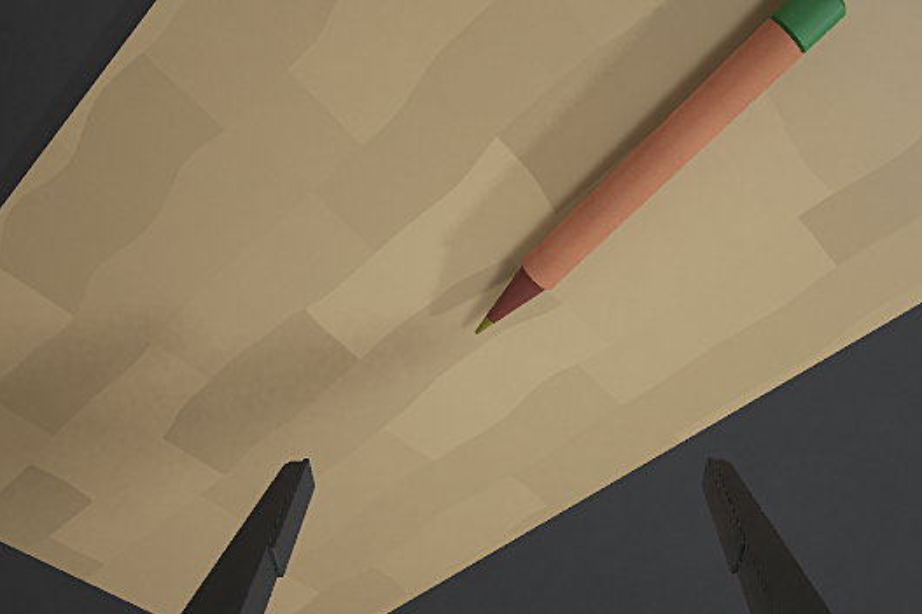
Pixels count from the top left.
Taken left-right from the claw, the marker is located 43 millimetres right.
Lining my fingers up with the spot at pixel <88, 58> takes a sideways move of 110 millimetres left.
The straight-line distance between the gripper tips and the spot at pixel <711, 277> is 106 millimetres.
